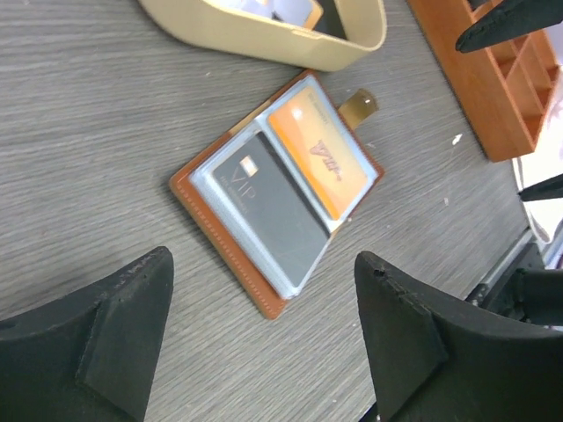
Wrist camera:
Q: How far laterally do the gripper fingers have to travel to be aligned with the dark grey VIP card seen at column 252, row 176?
A: Something like 7 mm to the left.
